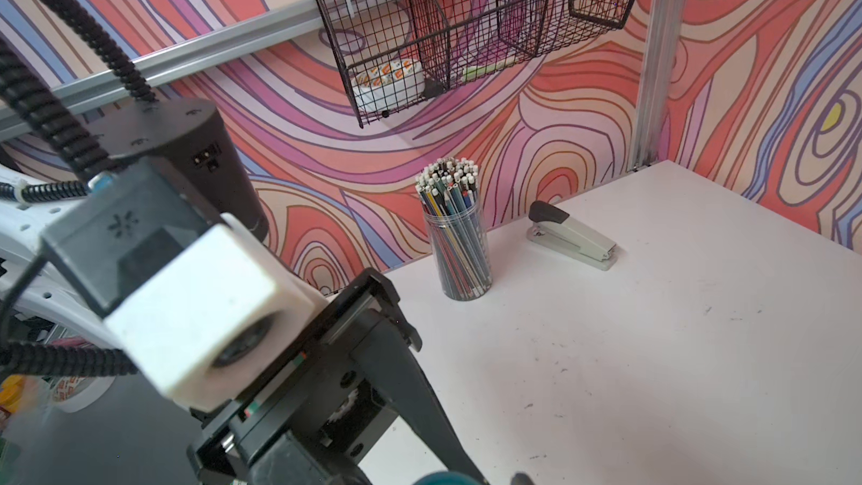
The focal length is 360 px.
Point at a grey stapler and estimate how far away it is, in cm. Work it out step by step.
Position in the image: (560, 232)
Edge pixels: (530, 218), (617, 253)
Span in the image = √((617 - 530)² + (253 - 218)²) = 94 px
True span ≈ 14.3 cm
Distance from the camera = focal length × true span / span in the image = 360 × 14.3 / 94 = 54.8 cm
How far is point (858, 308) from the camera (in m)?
0.412
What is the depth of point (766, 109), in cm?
51.7
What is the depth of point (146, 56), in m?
0.458
